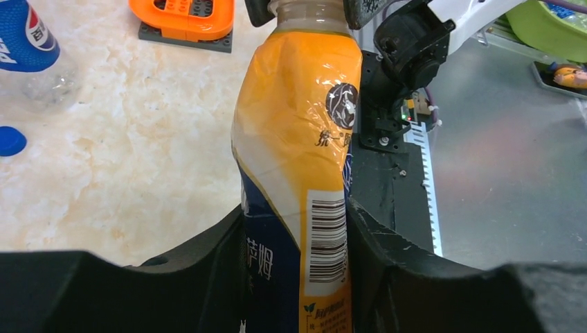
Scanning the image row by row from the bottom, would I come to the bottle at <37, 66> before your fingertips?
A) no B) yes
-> A)
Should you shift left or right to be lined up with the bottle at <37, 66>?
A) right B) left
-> B)
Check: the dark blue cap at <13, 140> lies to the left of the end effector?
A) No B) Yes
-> B)
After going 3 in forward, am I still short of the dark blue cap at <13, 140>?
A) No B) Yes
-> B)
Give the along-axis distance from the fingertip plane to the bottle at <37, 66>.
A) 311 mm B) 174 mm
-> B)
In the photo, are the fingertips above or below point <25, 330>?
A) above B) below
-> A)
